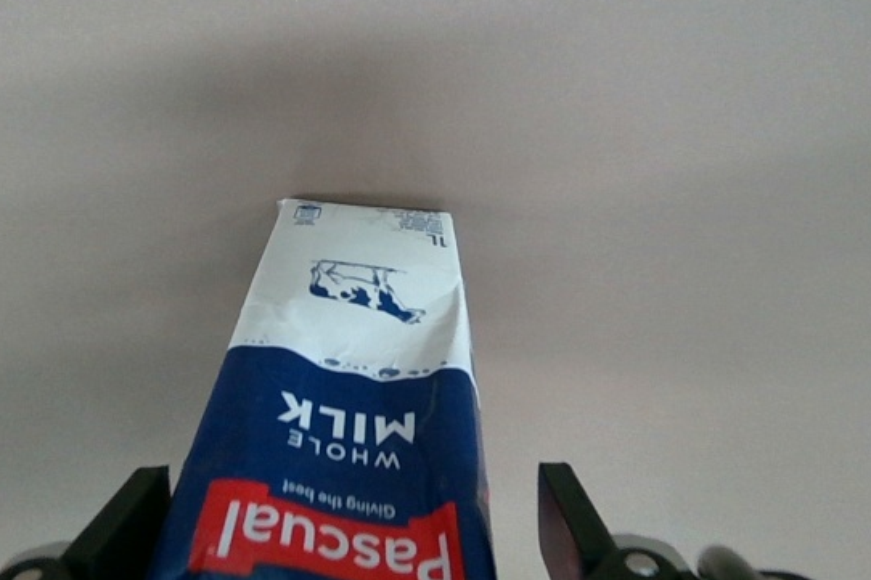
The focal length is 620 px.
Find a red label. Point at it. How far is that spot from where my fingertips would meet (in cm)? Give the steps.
Where the fingertips would meet: pixel (355, 474), depth: about 16.4 cm
Red label: pixel (248, 527), depth: about 11.9 cm
Forward = object depth - fingertip depth = 11.9 - 16.4 = -4.5 cm
Right of the fingertips: about -1.8 cm
Down from the fingertips: about -0.6 cm
Distance = sqrt(forward^2 + right^2 + down^2) = sqrt((-4.5)^2 + (-1.8)^2 + (-0.6)^2) = 4.9 cm
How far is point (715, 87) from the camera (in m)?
0.247
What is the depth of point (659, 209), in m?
0.269
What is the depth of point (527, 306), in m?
0.290
